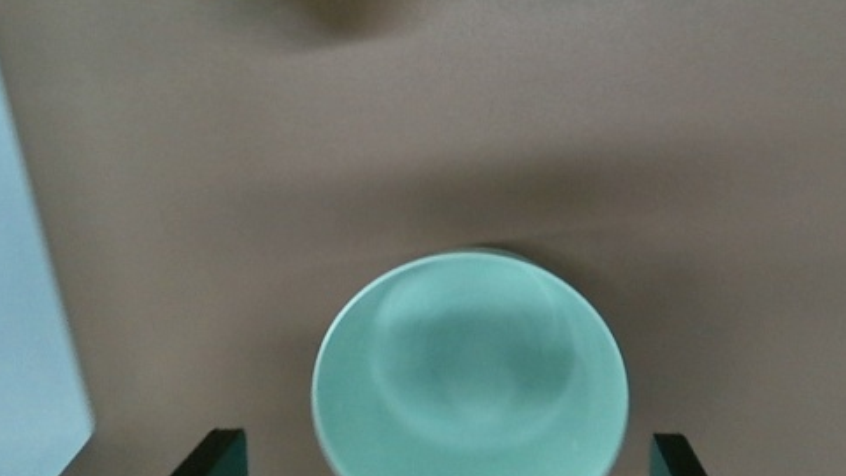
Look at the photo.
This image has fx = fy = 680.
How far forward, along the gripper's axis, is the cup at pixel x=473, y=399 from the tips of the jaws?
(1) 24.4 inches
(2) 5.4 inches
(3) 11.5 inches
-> 2
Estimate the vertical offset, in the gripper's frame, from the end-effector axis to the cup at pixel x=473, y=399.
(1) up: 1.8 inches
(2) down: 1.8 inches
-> 2
